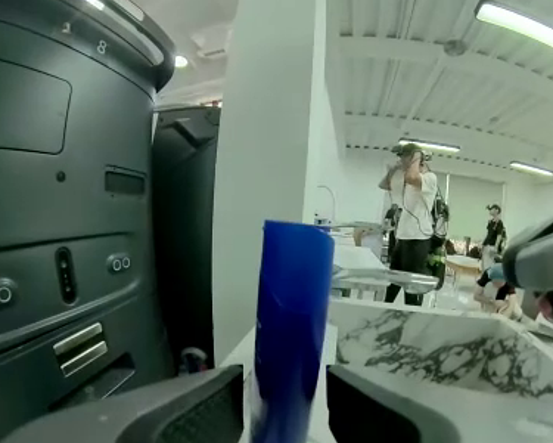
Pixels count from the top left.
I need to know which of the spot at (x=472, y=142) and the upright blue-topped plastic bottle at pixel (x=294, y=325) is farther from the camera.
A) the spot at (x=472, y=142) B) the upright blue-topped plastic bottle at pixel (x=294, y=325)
A
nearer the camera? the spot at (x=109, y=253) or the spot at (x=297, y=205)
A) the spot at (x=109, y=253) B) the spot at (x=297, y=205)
A
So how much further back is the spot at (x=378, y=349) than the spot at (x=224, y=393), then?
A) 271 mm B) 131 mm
A
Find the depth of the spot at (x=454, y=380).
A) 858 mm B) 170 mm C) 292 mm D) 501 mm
C
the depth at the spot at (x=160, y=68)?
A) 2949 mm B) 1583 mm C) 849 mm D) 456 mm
D
